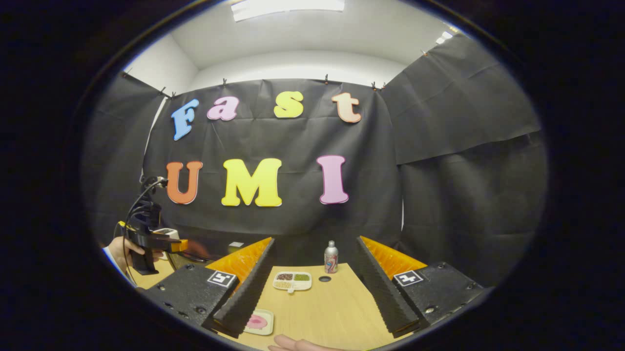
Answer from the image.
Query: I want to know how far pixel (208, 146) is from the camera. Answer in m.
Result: about 0.797 m
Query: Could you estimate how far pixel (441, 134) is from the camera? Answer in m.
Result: about 0.540 m
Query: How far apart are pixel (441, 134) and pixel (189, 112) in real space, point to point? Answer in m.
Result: about 1.580 m
